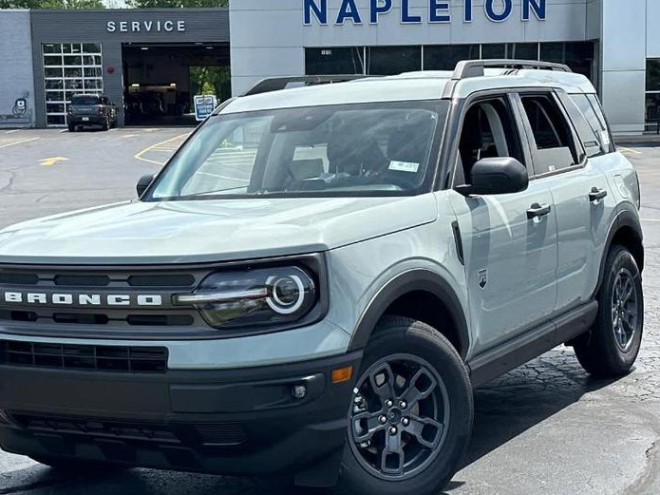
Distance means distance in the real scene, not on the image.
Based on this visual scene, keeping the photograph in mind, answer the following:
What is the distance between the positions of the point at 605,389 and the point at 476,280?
2.03 m

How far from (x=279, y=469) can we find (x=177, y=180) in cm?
231

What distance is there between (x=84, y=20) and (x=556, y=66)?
173 ft

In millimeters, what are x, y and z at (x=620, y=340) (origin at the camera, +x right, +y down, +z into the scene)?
(1914, 613, 6869)

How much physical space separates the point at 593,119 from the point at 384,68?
1392 inches

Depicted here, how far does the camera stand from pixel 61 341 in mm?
4043

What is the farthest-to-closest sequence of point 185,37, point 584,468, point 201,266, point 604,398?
1. point 185,37
2. point 604,398
3. point 584,468
4. point 201,266

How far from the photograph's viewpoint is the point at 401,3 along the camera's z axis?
134 ft

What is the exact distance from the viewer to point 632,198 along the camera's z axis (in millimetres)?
7049

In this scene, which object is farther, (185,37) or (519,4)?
(185,37)

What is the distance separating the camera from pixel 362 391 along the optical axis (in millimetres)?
4382

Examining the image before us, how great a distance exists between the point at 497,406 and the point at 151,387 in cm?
300

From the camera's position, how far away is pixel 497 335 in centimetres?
530

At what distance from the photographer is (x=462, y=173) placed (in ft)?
17.1

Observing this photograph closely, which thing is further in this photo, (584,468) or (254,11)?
(254,11)

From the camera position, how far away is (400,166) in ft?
16.7

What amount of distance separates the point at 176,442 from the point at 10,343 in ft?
2.72

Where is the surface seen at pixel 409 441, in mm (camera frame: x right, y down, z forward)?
(354, 862, 4607)

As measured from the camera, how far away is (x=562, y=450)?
538 centimetres

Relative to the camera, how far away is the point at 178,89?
7712 cm

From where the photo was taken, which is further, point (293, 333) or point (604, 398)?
point (604, 398)

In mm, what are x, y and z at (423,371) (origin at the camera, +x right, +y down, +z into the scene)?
(411, 550, 4582)

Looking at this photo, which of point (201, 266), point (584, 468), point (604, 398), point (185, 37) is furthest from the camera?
point (185, 37)
